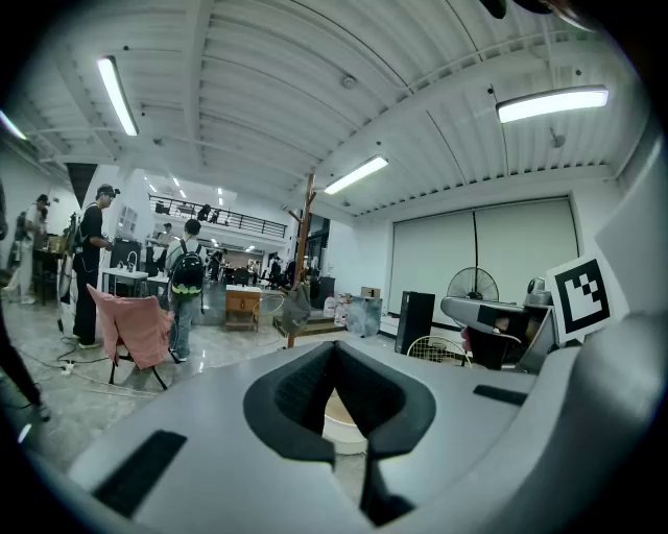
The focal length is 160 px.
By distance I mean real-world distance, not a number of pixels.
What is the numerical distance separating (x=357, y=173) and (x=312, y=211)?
2.263 m

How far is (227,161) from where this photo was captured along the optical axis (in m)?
2.499

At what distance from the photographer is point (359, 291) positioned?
459.9cm

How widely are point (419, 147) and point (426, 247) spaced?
7.397 ft

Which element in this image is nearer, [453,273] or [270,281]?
[453,273]

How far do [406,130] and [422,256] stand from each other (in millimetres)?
2712

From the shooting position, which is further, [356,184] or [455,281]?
[356,184]

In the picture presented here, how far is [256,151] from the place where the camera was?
2350 millimetres

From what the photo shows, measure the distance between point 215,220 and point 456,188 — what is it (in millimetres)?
6409

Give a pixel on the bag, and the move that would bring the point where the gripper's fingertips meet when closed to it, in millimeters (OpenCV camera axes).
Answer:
[297, 309], offset (-211, 187, 742)

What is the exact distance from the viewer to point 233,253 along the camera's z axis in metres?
4.605

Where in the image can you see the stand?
[303,241]

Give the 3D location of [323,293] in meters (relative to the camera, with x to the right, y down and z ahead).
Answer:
(-0.345, 0.831, 4.730)

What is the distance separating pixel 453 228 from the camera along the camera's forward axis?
9.822 ft

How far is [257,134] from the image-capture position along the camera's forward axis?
193.4 cm

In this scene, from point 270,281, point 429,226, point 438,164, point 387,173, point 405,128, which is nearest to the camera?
point 405,128

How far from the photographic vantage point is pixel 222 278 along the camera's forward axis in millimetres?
4477

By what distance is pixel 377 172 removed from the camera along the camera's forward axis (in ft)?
9.138

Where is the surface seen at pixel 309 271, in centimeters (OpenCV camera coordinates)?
(-98.3, 21.2, 615.5)
